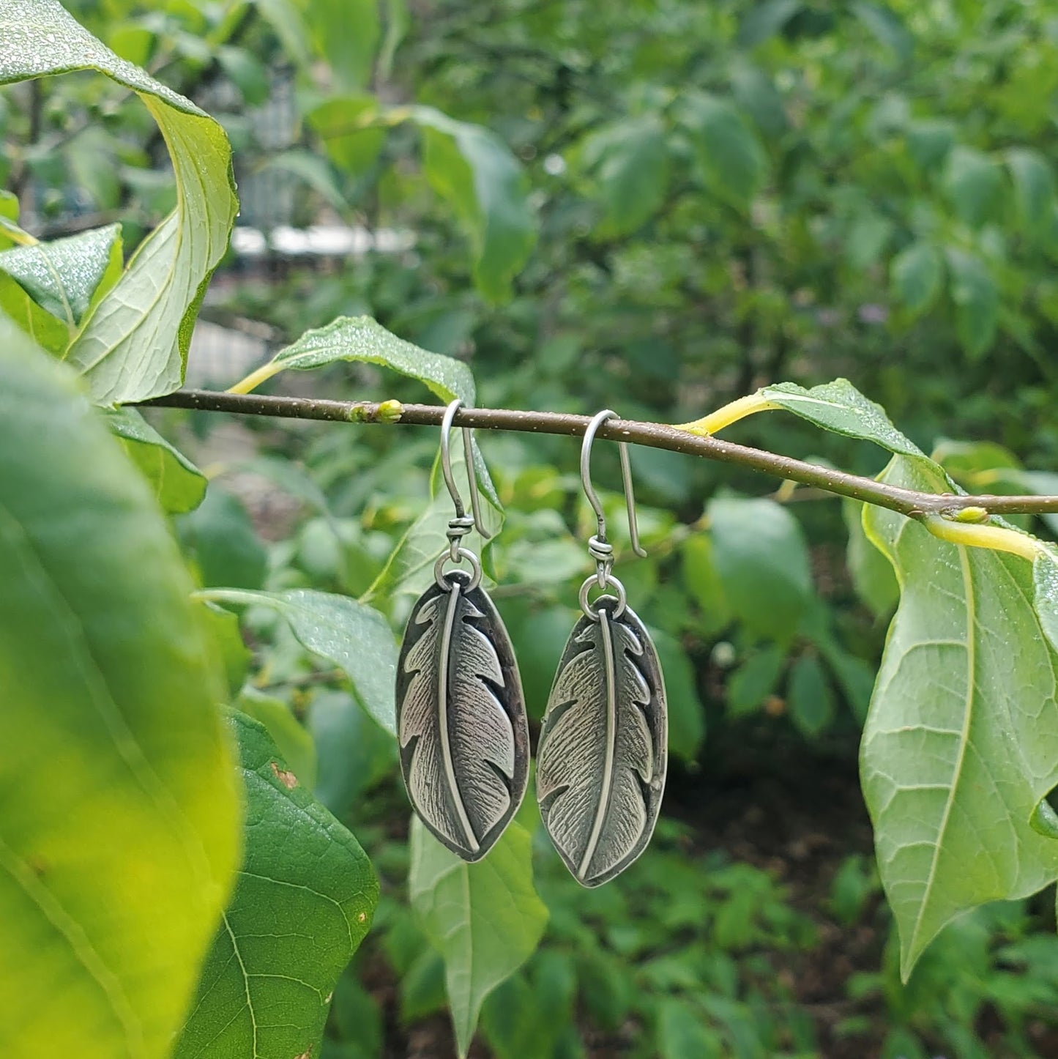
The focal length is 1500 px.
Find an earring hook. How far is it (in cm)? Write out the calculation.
Location: (624, 477)
Edge pixels: (593, 417), (641, 558)
Size in pixels = sqrt((641 - 593)**2 + (558 - 417)**2) = 149 px
True size ~ 1.6 cm
Distance = focal length * true size / size in pixels = 1500 * 1.6 / 149 = 16.1 cm
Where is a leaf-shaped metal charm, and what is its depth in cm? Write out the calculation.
Location: (460, 717)
Edge pixels: (450, 573), (471, 859)
Size in pixels = sqrt((471 - 450)**2 + (859 - 573)**2) = 287 px
True size ~ 3.0 cm
Distance = focal length * true size / size in pixels = 1500 * 3.0 / 287 = 15.7 cm
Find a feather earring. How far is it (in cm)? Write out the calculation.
Location: (602, 719)
Edge pixels: (600, 885), (612, 414)
Size in pixels = sqrt((612 - 600)**2 + (885 - 414)**2) = 471 px
True size ~ 5.0 cm
Distance = focal length * true size / size in pixels = 1500 * 5.0 / 471 = 15.9 cm
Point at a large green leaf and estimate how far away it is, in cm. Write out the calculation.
Location: (374, 351)
Edge pixels: (281, 351), (471, 376)
Size in pixels = sqrt((471 - 281)**2 + (376 - 351)**2) = 192 px
True size ~ 2.3 cm
Distance = focal length * true size / size in pixels = 1500 * 2.3 / 192 = 18.0 cm
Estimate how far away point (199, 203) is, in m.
0.16
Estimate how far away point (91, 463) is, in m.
0.10
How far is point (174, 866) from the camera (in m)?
0.10
